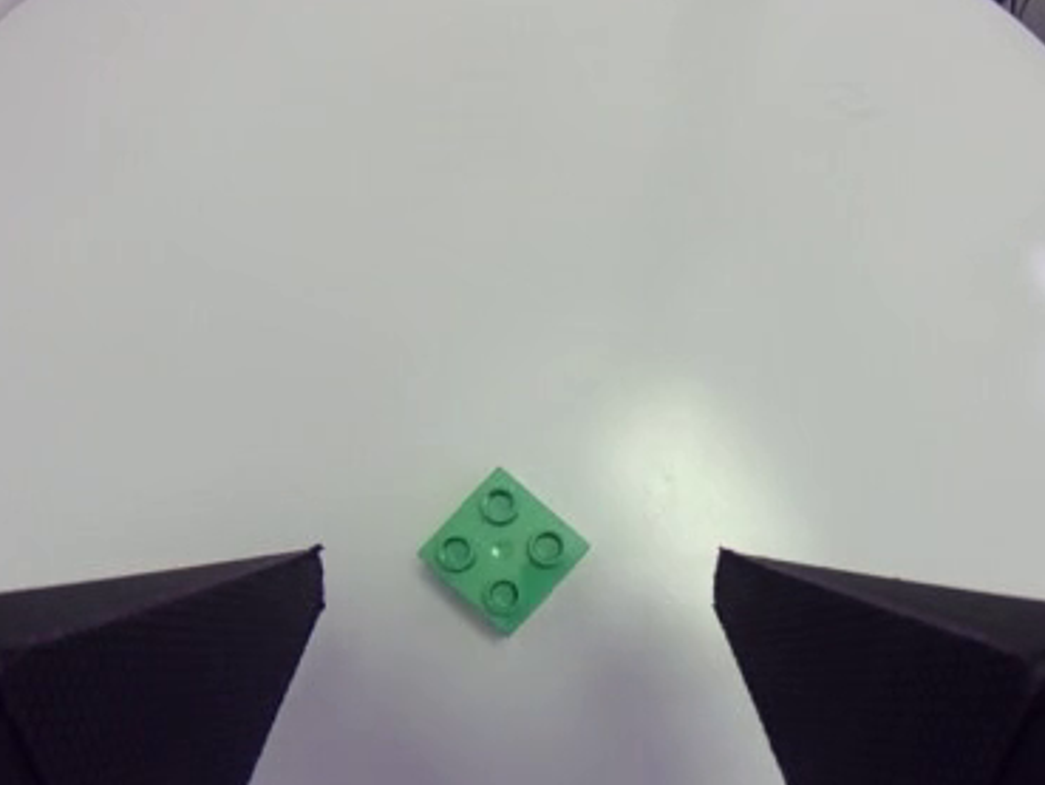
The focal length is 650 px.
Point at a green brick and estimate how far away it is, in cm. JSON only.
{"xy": [505, 548], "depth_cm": 15.7}
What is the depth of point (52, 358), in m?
0.202
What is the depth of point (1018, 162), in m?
0.210
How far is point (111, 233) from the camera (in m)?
0.217
